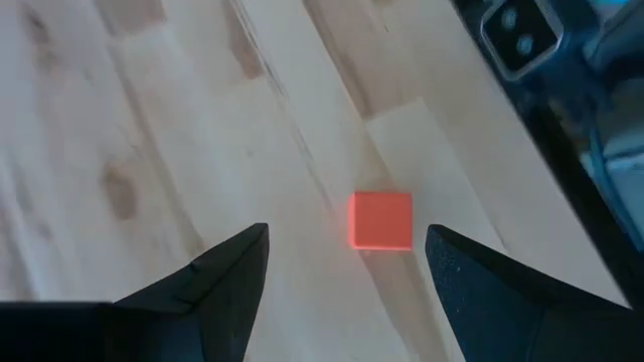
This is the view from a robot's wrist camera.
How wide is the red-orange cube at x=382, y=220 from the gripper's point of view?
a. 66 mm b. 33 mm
b
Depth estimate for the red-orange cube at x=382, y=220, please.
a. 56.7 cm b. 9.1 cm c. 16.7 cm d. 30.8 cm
c
